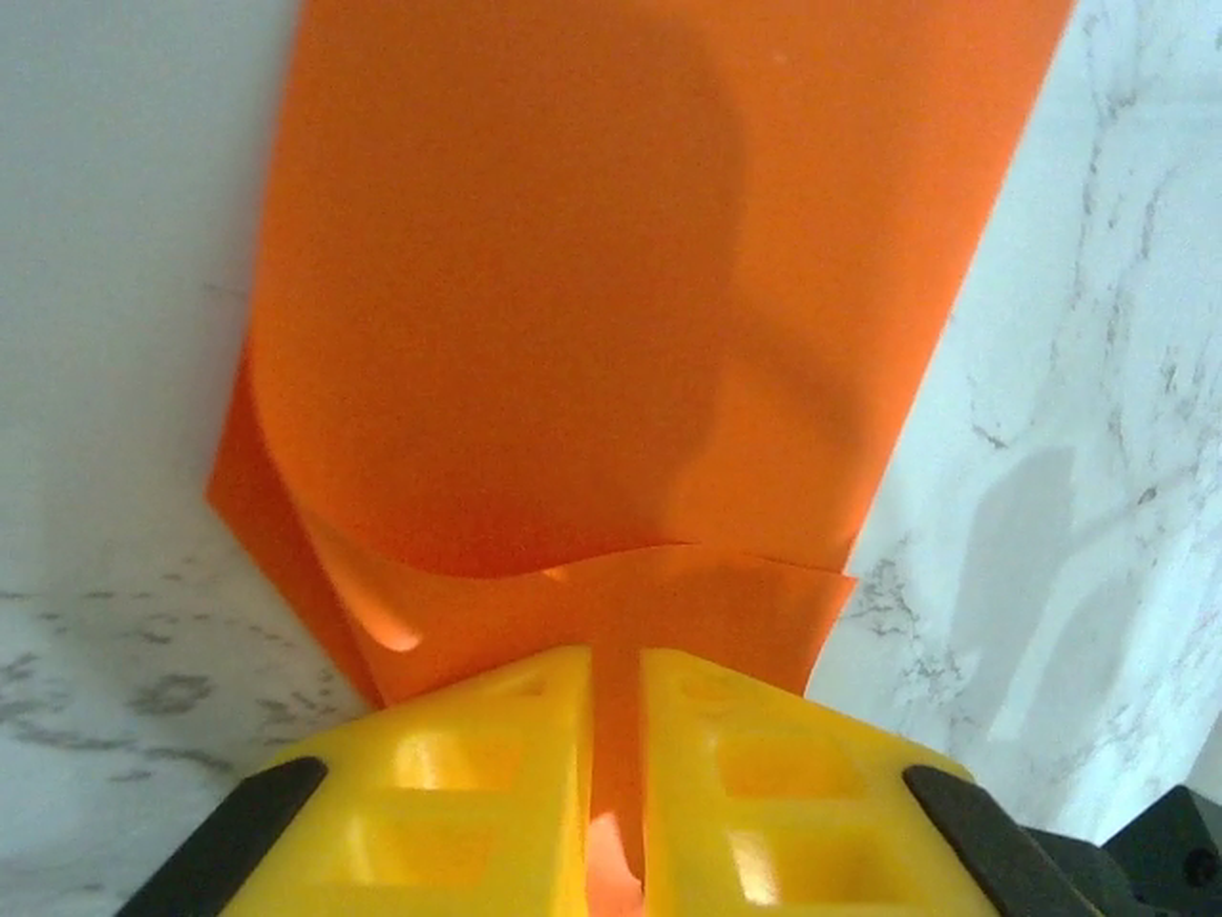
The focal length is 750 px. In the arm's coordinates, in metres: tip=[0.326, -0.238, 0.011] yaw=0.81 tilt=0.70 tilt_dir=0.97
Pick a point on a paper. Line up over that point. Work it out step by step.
Paper: pixel (631, 289)
Where the gripper would land: (613, 686)
Error right in the image ≈ 0.003 m
Error up in the image ≈ 0.049 m
Image right, in the arm's axes = (cos(yaw), sin(yaw)) = (cos(0.81), sin(0.81)) = (0.689, 0.724)
Image up, in the arm's axes = (-sin(yaw), cos(yaw)) = (-0.724, 0.689)
Move = error right × image right + error up × image up = 0.003 × (0.689, 0.724) + 0.049 × (-0.724, 0.689) = (-0.033, 0.036) m
New position = tip + move = (0.326, -0.238) + (-0.033, 0.036) = (0.293, -0.202) m
Length of the move = √((-0.033)² + 0.036²) = 0.049 m
Lined up before the move (within 0.02 m)? 0.049 ≥ 0.02, so no
